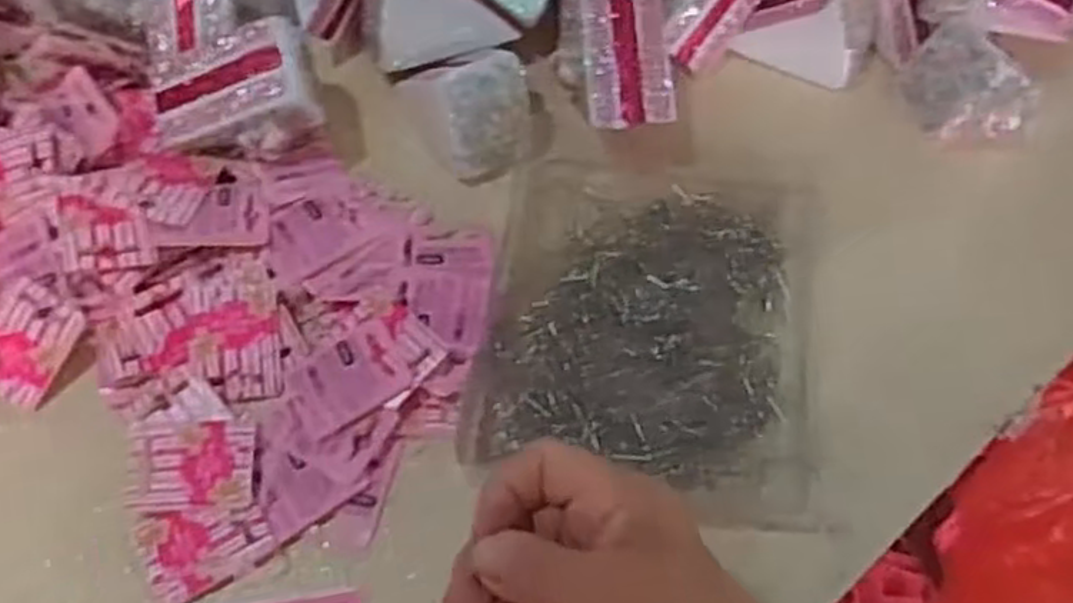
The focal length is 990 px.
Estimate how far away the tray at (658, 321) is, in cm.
55.5
